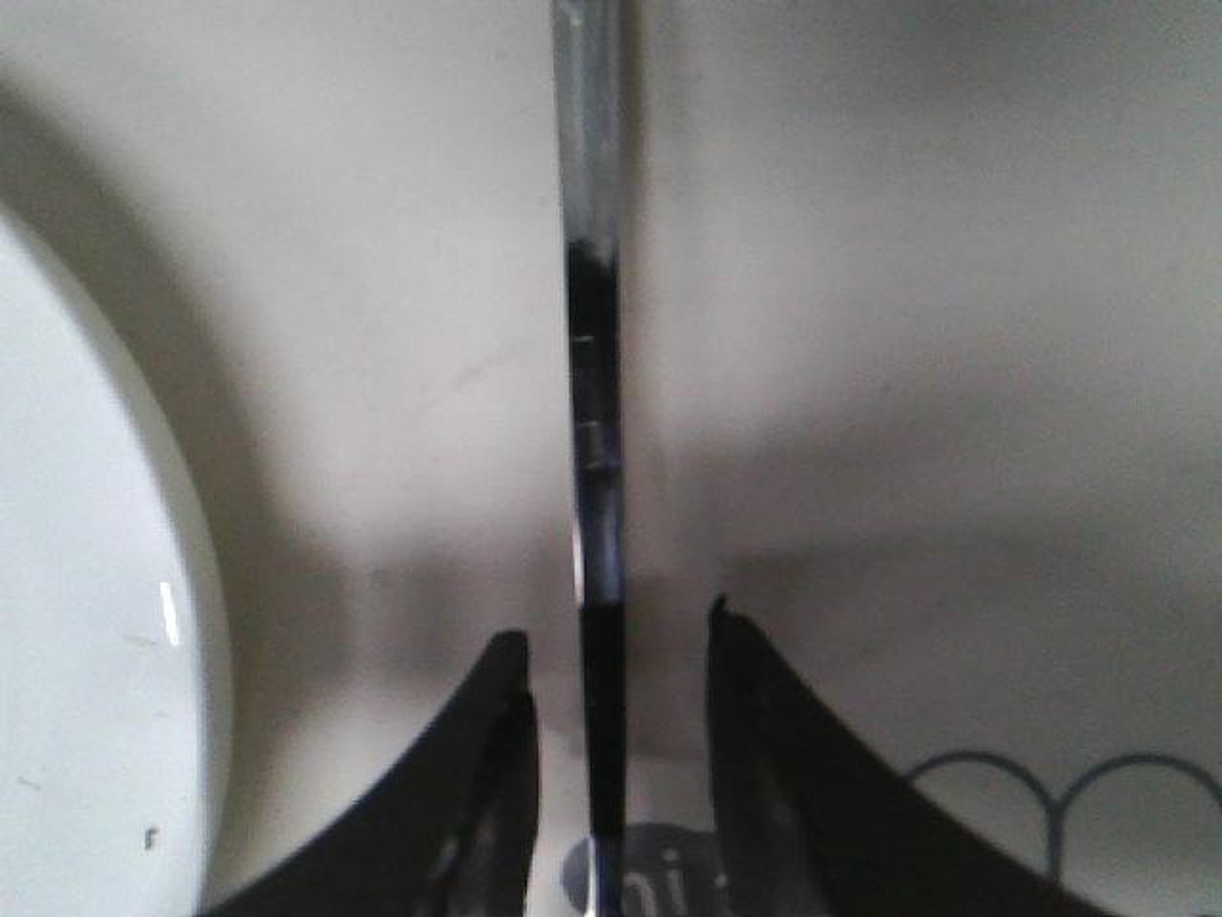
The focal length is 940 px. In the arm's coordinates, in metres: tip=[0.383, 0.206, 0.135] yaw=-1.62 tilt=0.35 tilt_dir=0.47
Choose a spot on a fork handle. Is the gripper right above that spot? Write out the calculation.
Fork handle: at (596, 461)
Going straight down, the gripper lands at: (646, 659)
Error right in the image ≈ -0.006 m
Error up in the image ≈ 0.029 m
Image right, in the arm's axes = (cos(yaw), sin(yaw)) = (cos(-1.62), sin(-1.62)) = (-0.049, -0.999)
Image up, in the arm's axes = (-sin(yaw), cos(yaw)) = (0.999, -0.049)
Move = error right × image right + error up × image up = -0.006 × (-0.049, -0.999) + 0.029 × (0.999, -0.049) = (0.029, 0.005) m
New position = tip + move = (0.383, 0.206) + (0.029, 0.005) = (0.412, 0.211) m
Length of the move = √(0.029² + 0.005²) = 0.029 m
Lined up (within 0.02 m)? 0.029 ≥ 0.02, so no
